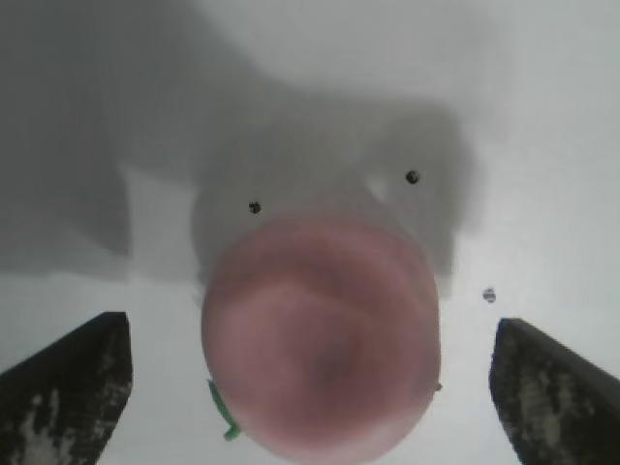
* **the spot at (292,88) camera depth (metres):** 0.144
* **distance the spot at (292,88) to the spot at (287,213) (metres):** 0.037
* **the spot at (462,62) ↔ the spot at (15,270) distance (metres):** 0.149
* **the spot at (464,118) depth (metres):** 0.145
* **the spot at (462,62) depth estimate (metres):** 0.142
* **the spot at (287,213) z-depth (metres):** 0.151
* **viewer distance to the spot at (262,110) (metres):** 0.145
